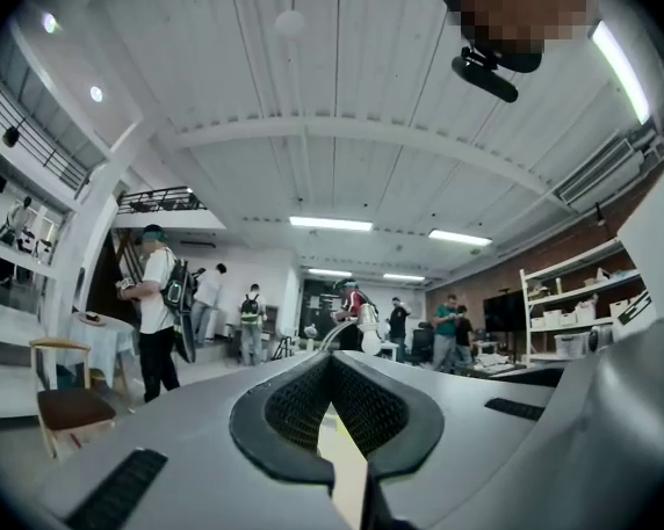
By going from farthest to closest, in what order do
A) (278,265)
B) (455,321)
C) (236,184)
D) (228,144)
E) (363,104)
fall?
(278,265) → (455,321) → (236,184) → (228,144) → (363,104)

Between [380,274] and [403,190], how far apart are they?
338.5 centimetres

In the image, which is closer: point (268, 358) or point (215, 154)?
point (215, 154)

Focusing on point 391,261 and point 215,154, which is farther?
point 391,261

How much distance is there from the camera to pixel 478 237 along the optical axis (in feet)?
7.891

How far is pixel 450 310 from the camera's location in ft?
9.326

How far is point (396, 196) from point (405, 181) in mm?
314

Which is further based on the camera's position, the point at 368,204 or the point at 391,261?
the point at 391,261

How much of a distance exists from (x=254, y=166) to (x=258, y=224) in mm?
1596

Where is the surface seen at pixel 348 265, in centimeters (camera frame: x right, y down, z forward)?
(51.1, 0.0, 528.9)

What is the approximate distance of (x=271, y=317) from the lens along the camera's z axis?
3.906 m

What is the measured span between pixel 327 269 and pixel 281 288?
1.720 meters

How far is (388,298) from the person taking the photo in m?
5.704

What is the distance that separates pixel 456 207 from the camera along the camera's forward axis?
7.720ft

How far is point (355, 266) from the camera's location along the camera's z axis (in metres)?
5.289

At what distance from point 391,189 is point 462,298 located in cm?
406.1

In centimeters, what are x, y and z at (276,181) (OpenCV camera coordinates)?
(-77.7, -119.3, 229.5)

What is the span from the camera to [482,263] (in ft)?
12.259

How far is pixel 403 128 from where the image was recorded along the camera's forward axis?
4.547ft

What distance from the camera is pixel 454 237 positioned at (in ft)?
8.184

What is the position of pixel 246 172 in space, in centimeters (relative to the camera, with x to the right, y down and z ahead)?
(-117.3, -129.4, 212.0)

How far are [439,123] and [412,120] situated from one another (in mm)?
271

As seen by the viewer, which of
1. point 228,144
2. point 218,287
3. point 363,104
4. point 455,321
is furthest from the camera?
point 218,287
